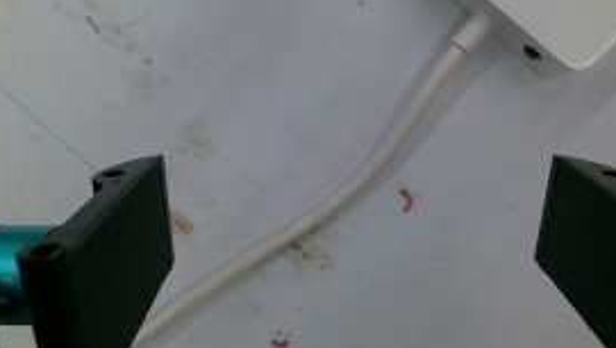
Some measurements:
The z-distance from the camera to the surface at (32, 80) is 25 cm.
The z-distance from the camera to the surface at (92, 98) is 24 cm.
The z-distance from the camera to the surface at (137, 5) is 24 cm.
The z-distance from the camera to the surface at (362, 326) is 24 cm.
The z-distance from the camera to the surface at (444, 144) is 23 cm.
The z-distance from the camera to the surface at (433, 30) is 22 cm.
